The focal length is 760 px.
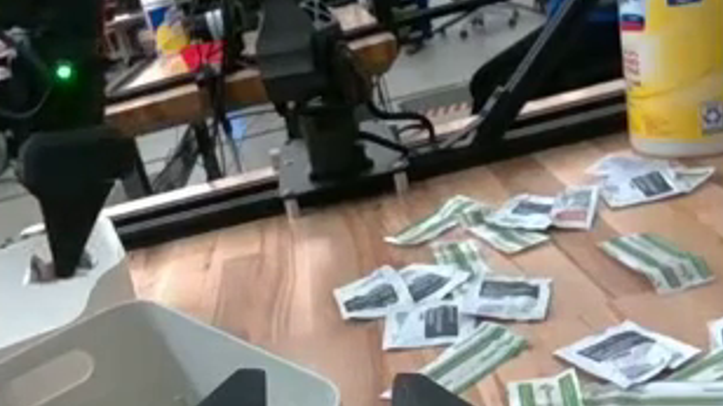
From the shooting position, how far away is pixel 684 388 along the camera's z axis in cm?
38.0

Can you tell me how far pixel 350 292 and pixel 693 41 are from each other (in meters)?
0.344

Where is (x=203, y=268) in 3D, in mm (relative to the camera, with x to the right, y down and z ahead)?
(-148, 61, 695)

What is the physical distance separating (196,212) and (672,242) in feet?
1.522

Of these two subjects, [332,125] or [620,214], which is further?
[332,125]

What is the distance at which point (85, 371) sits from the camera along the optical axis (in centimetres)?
41.2

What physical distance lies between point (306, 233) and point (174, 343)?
0.317m

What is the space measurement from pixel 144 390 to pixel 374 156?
445 mm

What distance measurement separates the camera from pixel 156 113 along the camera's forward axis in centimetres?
166.5

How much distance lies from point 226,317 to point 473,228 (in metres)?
0.214

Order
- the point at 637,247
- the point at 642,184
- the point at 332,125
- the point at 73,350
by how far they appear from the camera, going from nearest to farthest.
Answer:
the point at 73,350, the point at 637,247, the point at 642,184, the point at 332,125

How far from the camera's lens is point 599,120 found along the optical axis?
2.597 feet

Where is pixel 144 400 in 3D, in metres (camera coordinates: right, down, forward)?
(-0.126, 0.114, 0.420)

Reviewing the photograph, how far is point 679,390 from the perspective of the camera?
1.242 ft

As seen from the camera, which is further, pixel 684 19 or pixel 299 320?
pixel 684 19

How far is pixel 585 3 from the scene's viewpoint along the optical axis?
74.4 cm

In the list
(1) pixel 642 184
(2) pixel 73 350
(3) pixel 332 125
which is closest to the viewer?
(2) pixel 73 350

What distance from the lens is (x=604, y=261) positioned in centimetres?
53.3

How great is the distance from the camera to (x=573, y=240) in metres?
0.573

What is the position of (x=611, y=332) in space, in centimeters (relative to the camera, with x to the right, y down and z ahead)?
(14.1, 7.5, 44.6)

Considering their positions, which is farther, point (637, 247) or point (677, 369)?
point (637, 247)

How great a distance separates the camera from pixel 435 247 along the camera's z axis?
0.621m

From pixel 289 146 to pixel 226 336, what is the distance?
0.518m
